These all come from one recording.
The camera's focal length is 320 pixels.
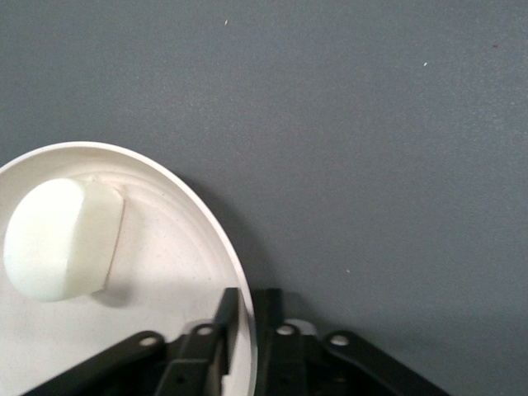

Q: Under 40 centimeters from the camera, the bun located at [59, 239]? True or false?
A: true
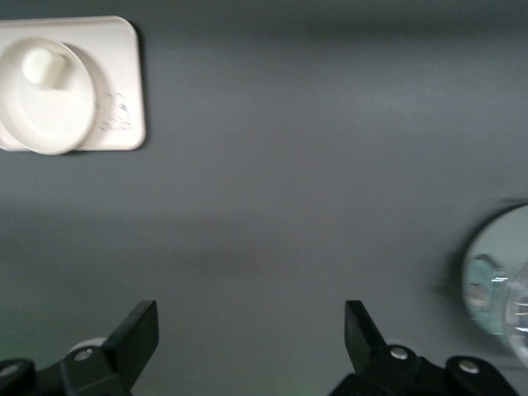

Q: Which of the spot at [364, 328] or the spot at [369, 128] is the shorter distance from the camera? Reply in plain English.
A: The nearer one is the spot at [364, 328].
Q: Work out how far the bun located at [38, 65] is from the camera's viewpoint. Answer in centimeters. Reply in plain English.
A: The bun located at [38, 65] sits about 53.3 centimeters away.
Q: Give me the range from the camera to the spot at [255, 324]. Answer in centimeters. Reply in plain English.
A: About 62.4 centimeters.
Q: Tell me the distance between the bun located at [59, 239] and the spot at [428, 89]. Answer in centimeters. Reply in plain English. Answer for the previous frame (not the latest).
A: About 19.1 centimeters, straight-line.
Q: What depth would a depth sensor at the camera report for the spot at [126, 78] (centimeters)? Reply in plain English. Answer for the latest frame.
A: 55.3 centimeters.
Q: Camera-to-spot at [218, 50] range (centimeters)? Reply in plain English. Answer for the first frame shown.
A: I'd estimate 18.1 centimeters.
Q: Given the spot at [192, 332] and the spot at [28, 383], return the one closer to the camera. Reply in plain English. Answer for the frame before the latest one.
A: Looks like the spot at [192, 332].
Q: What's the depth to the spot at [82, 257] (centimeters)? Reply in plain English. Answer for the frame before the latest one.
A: Depth: 15.2 centimeters.
